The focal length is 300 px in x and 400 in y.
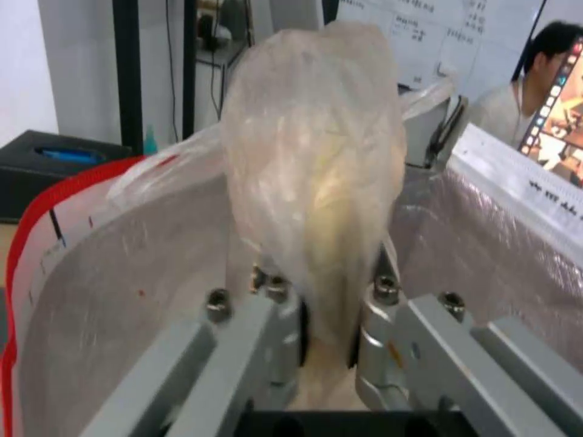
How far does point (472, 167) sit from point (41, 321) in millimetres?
321

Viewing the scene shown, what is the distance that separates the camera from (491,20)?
2425 mm

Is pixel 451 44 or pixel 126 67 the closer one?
pixel 126 67

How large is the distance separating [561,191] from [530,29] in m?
3.069

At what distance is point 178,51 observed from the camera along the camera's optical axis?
3.855ft

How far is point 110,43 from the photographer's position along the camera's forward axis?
2.530 feet

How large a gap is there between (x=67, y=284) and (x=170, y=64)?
111.2cm

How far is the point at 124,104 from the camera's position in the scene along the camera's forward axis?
0.735 m

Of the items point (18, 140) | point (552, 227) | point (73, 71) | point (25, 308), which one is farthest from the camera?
point (73, 71)

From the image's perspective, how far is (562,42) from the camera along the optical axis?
1430mm

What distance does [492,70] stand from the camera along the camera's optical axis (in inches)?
101.37

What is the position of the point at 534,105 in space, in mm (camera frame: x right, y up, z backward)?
(1264, 443, -1546)

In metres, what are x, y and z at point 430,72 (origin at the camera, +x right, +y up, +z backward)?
(1.202, 0.952, -2.576)

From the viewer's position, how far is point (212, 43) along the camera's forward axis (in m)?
1.808

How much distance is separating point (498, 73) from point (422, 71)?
0.672m

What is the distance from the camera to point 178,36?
114.3 cm

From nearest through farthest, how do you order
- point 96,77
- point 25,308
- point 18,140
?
point 25,308 < point 18,140 < point 96,77

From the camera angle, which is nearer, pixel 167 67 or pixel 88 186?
pixel 88 186

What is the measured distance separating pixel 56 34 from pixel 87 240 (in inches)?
24.58

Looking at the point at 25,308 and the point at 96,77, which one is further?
the point at 96,77

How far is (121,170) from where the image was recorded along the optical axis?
0.186 m

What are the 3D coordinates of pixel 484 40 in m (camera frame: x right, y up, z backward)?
(1.612, 1.124, -2.483)

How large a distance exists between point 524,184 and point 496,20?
2909 mm
